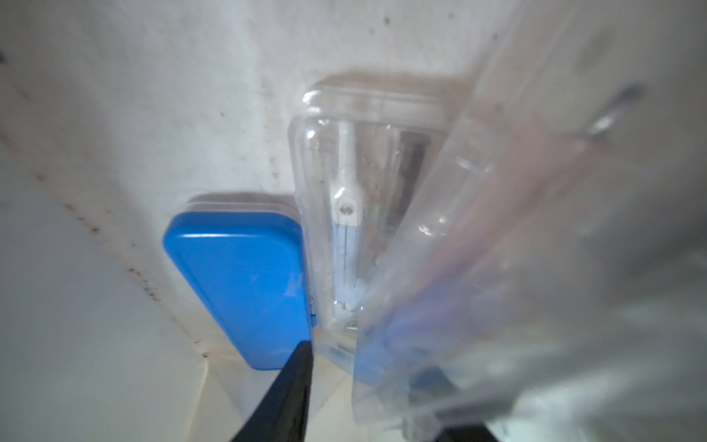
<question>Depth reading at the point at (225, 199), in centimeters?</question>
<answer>Around 9.7cm.</answer>
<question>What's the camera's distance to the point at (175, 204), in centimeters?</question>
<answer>Around 9.9cm.</answer>
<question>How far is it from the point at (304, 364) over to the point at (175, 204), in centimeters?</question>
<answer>Around 7.6cm.</answer>
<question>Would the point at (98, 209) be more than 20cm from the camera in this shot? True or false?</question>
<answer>False.</answer>
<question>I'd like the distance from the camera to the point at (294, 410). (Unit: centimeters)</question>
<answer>Around 7.5cm.</answer>
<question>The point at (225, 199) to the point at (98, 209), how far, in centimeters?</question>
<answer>Around 5.2cm.</answer>
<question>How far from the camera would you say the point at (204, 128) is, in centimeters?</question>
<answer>Around 7.4cm.</answer>
